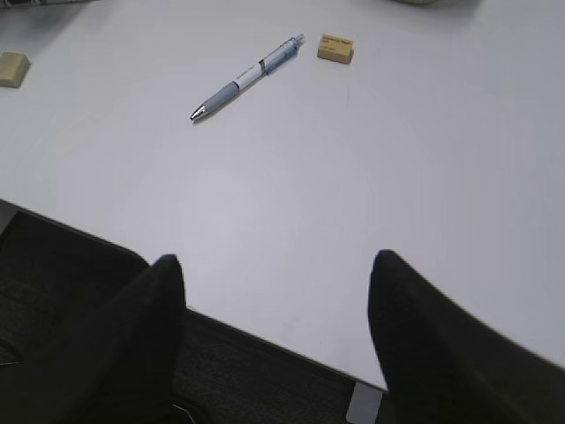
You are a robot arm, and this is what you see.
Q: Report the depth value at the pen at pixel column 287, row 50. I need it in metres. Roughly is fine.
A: It's roughly 0.43 metres from the lens.
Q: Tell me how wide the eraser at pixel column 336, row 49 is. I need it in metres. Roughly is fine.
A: Something like 0.02 metres.
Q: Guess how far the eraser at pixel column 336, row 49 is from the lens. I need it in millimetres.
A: The eraser at pixel column 336, row 49 sits about 425 millimetres away.
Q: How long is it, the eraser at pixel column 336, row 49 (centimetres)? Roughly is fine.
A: around 3 centimetres
